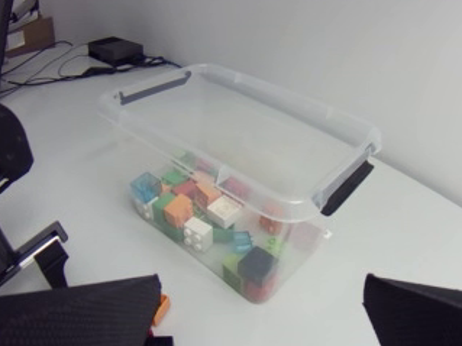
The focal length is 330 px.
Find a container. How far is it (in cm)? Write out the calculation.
Pixel: (261, 151)
Endpoints: (164, 233), (276, 87)
Size in the image = √((276 − 164)² + (233 − 87)²) = 184 px
True size ≈ 23.2 cm
Depth = focal length × true size ÷ size in the image = 330 × 23.2 ÷ 184 = 41.6 cm
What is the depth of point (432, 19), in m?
0.46
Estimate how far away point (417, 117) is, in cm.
56.8
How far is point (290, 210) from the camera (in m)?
0.23
